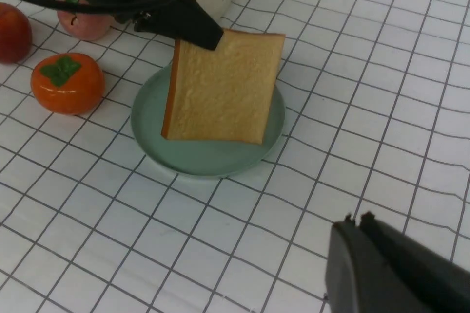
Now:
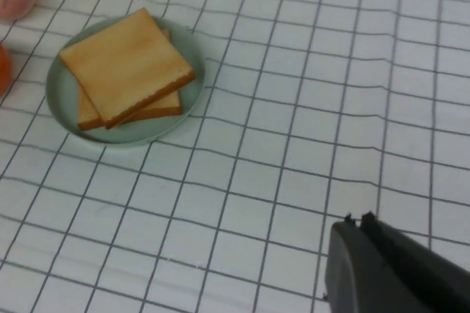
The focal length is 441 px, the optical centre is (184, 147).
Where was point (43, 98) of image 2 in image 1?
[127, 119]
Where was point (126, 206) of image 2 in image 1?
[189, 235]
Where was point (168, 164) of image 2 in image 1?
[235, 202]
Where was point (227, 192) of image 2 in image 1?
[291, 242]
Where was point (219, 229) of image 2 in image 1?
[277, 277]
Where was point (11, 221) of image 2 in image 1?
[83, 226]
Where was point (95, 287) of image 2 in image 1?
[150, 306]
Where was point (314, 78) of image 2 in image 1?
[393, 145]
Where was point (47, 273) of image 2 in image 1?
[108, 282]
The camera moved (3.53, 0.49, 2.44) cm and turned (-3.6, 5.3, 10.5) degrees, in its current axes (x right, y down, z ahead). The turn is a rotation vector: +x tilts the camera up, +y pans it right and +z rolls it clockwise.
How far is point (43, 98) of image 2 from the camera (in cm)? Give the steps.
In image 1: (127, 119)
Lens distortion: small
Corrected for the turn = (127, 119) rotated by (3.6, -5.3, -10.5) degrees = (78, 105)
Parallax in x = 78 - 43 = 35 px
Pixels from centre = 78 - 184 = -106 px
Depth = (focal length × move right - pixels from centre × move ahead) / parallax = (441 × 3.53 - (-106) × 2.44) / 35 = (1556.73 - (-258.64)) / 35 = 1815.37 / 35 = 51.9 cm
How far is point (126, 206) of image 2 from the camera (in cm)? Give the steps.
In image 1: (189, 235)
Lens distortion: small
Corrected for the turn = (189, 235) rotated by (3.6, -5.3, -10.5) degrees = (162, 208)
Parallax in x = 162 - 126 = 36 px
Pixels from centre = 162 - 184 = -22 px
Depth = (focal length × move right - pixels from centre × move ahead) / parallax = (441 × 3.53 - (-22) × 2.44) / 36 = (1556.73 - (-53.68)) / 36 = 1610.41 / 36 = 44.7 cm
